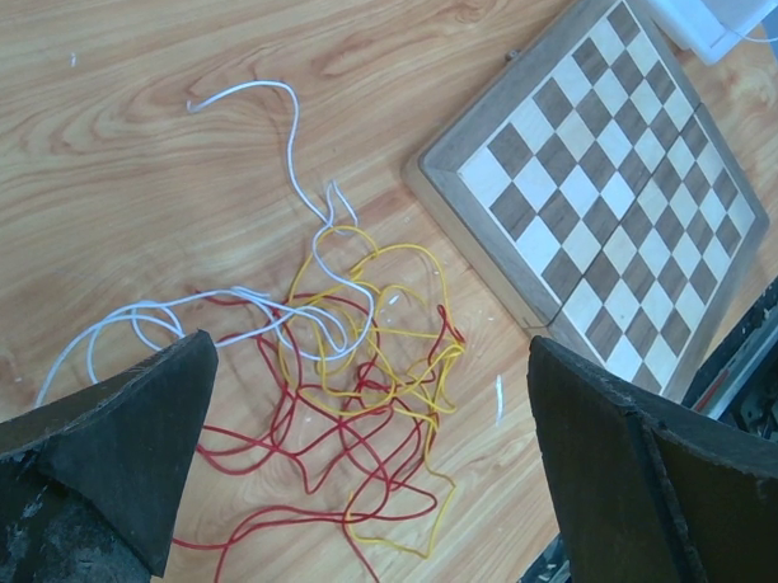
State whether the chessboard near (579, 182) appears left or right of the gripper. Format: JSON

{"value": "right"}

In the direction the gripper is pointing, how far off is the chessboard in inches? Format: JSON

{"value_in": 9.1}

